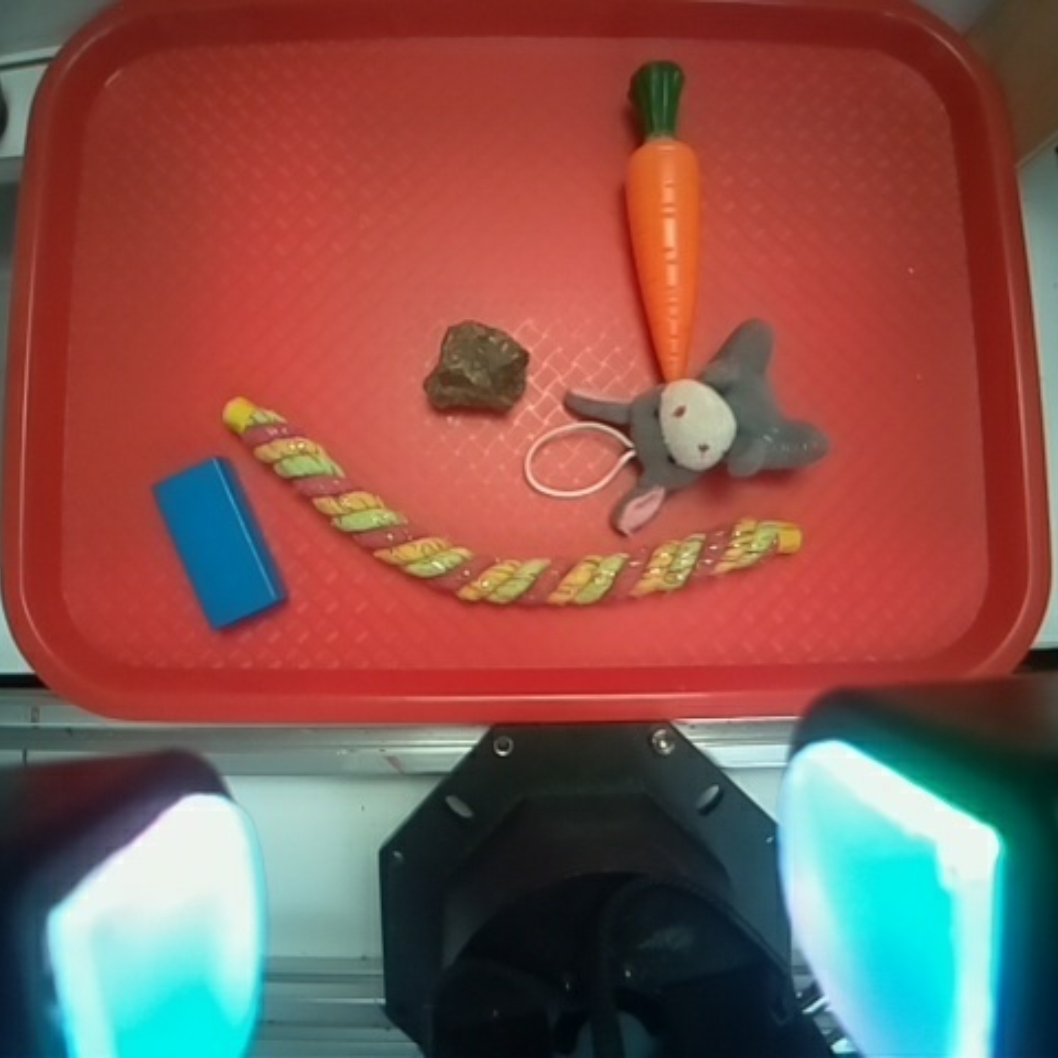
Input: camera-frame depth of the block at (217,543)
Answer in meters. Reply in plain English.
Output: The estimated depth of the block at (217,543) from the camera is 0.266 meters.
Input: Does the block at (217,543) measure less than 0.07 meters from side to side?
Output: yes
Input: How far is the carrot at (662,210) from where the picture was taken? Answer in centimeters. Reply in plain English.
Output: The estimated depth of the carrot at (662,210) from the camera is 27.0 centimeters.
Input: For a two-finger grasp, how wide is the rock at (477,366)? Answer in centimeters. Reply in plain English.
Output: In reality, the rock at (477,366) is 3.6 centimeters wide.
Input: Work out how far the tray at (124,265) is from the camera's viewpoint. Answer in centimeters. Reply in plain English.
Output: In this image, the depth of the tray at (124,265) is roughly 28.4 centimeters.
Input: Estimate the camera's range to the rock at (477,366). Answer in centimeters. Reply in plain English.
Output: From where the picture was taken, the rock at (477,366) is about 25.6 centimeters away.
